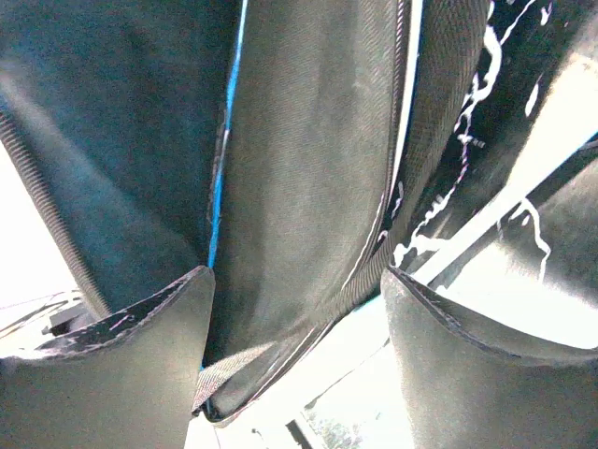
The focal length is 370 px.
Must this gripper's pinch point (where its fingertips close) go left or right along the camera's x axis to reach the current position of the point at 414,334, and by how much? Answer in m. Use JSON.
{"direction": "right", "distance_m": 0.034}

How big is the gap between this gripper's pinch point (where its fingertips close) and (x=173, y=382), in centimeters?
6.3

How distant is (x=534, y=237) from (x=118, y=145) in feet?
0.62

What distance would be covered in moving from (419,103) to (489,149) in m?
0.04

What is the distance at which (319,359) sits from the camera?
24.3cm

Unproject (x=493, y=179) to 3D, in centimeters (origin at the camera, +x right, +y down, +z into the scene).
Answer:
(8.0, -2.1, 15.3)

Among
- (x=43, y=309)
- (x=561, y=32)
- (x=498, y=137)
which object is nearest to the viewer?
(x=561, y=32)

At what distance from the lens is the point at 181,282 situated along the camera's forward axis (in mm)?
124

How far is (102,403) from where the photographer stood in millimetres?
66

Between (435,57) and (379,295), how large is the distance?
0.382 feet

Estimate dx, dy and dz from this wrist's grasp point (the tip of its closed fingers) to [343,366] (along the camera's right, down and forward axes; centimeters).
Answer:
(2.7, 6.6, 7.8)

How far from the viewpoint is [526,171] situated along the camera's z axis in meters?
0.14

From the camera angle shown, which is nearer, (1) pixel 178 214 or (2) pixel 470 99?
(2) pixel 470 99

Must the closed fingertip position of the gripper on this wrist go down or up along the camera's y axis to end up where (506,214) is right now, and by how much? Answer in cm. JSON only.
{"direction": "up", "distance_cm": 2.5}

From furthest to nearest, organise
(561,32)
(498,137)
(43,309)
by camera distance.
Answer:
(43,309)
(498,137)
(561,32)

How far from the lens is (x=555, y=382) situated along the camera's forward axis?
0.05 metres

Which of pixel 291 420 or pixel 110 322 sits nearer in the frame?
pixel 110 322

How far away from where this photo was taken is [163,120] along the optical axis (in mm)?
198

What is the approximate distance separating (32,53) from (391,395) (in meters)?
0.25

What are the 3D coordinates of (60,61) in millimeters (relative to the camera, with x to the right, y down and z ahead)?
(-97, -67, 144)

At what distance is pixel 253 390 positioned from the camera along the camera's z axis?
0.29 metres

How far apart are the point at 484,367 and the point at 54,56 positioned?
6.99 inches

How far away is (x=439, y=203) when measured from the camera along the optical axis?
0.573 feet

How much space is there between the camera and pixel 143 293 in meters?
0.21

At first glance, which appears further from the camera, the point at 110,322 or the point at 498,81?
the point at 498,81

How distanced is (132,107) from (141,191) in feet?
0.14

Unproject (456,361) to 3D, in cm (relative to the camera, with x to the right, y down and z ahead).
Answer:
(3.3, 2.9, 7.8)
